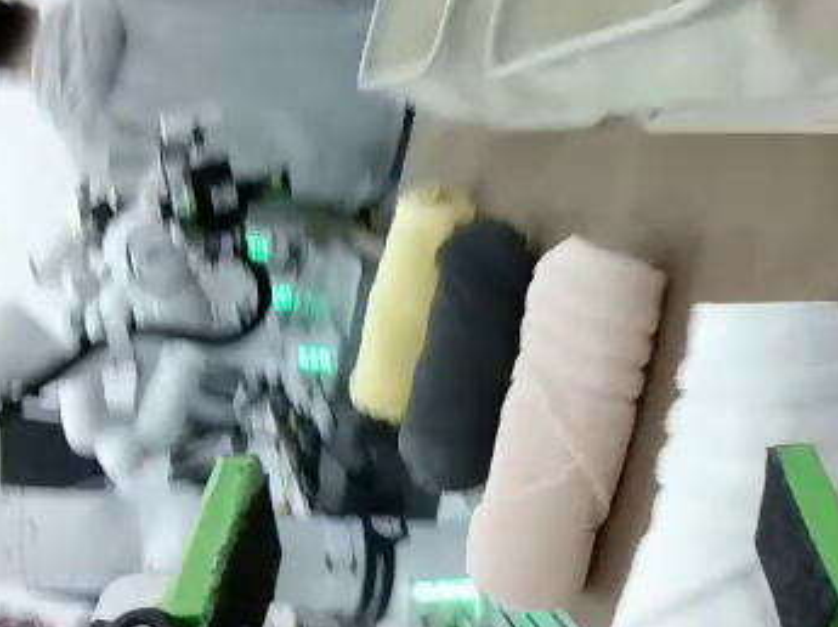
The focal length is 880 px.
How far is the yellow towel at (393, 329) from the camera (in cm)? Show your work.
Actual size ≈ 22.9 cm
Endpoints: (364, 413), (442, 190)
Apparent size = sqrt((442 - 364)^2 + (413 - 190)^2) = 236 px
Depth = focal length * actual size / apparent size = 880 * 22.9 / 236 = 85.4 cm
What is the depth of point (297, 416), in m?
2.191
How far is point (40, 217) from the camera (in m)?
3.813
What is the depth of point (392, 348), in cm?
82.1
